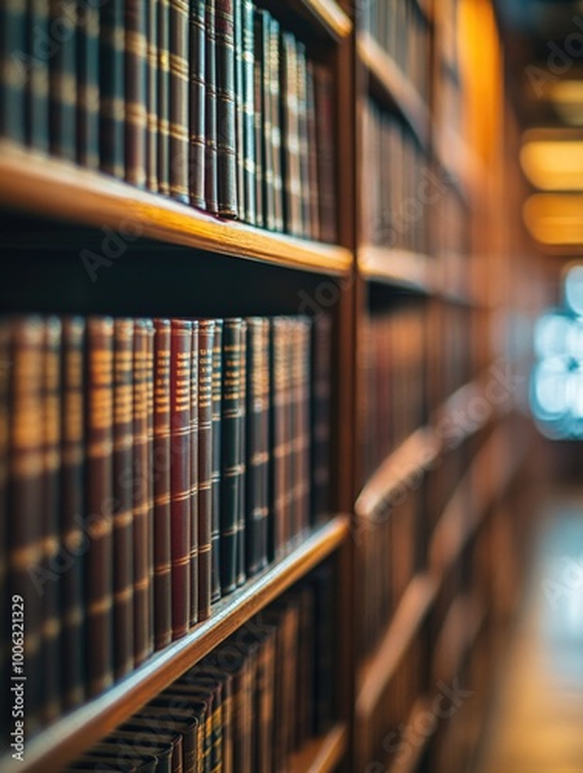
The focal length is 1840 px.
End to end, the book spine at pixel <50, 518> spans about 25.3 cm.
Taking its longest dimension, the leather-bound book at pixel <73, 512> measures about 24.7 cm.
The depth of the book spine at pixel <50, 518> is 114.5 cm.
